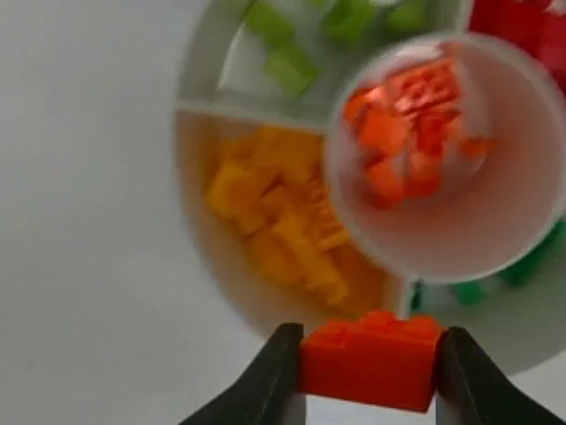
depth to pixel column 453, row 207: 24.6 centimeters
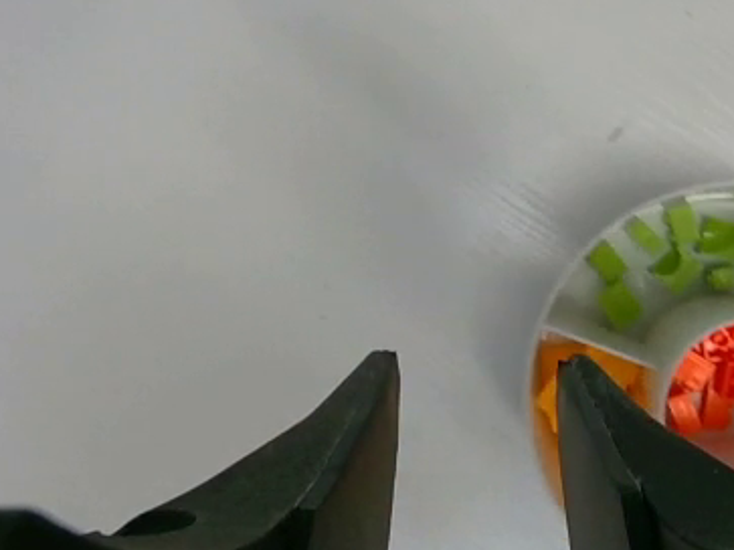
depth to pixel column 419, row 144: 36.8 centimeters
